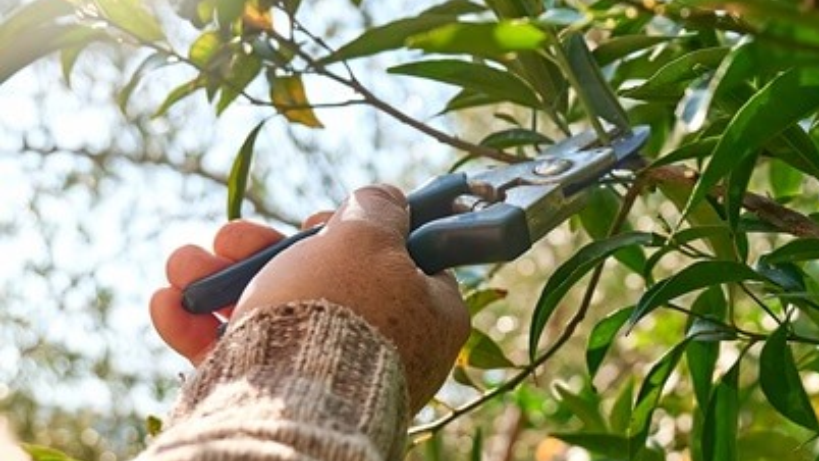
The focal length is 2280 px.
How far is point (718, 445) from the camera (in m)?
0.916
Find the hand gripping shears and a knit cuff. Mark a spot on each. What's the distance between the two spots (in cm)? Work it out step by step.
Hand gripping shears: at (469, 213), depth ≈ 92.9 cm
Knit cuff: at (306, 374), depth ≈ 77.1 cm
Gap across the image ≈ 6.8 cm
Depth gap = 92.9 - 77.1 = 15.8 cm
Total distance = √(gap across the image² + depth gap²) = √(6.8² + 15.8²) = 17.2 cm
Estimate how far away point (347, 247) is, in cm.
86.9
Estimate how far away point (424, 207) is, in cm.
96.9
